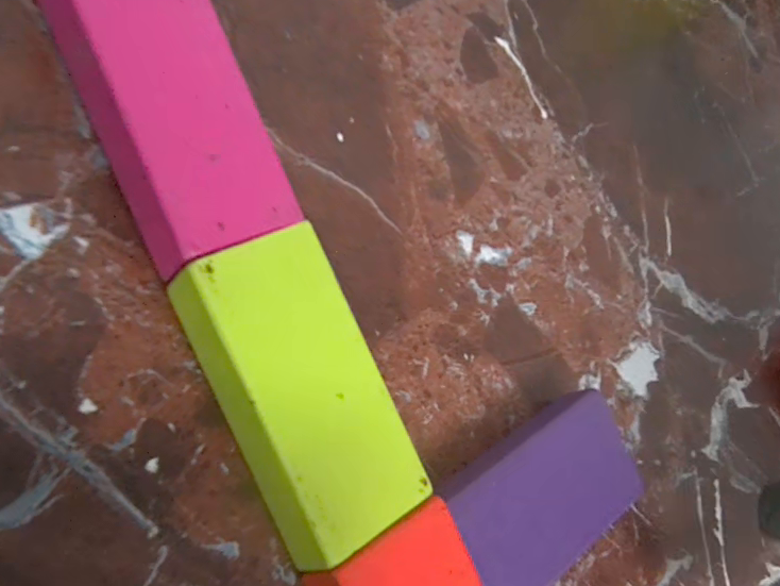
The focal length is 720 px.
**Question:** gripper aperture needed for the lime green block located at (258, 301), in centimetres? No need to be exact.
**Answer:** 3

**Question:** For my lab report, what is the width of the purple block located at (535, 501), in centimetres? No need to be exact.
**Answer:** 3

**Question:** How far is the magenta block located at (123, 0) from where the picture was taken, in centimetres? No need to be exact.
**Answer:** 13

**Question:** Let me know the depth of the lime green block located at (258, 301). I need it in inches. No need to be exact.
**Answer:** 5

